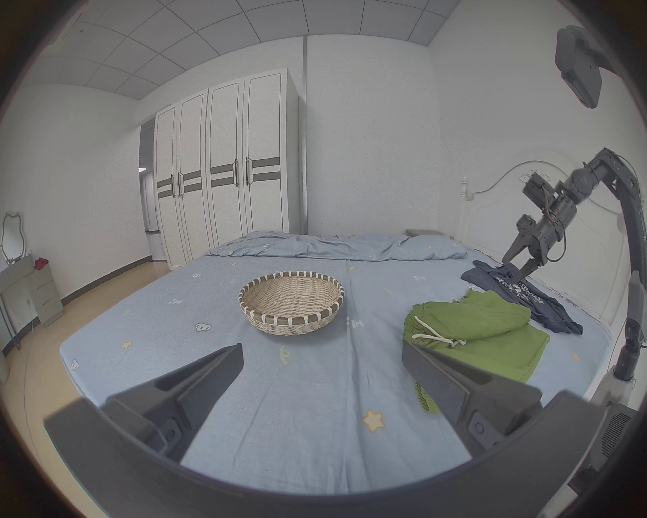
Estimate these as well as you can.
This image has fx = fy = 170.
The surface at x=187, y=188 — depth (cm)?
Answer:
136.9 cm
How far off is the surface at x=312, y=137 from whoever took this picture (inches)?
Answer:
64.6 in
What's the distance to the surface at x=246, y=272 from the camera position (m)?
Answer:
0.758 m
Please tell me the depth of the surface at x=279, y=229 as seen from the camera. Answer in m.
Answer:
1.476 m
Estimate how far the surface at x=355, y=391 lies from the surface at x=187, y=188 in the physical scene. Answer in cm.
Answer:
199.7 cm
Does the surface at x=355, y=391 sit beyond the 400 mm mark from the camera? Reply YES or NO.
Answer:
NO
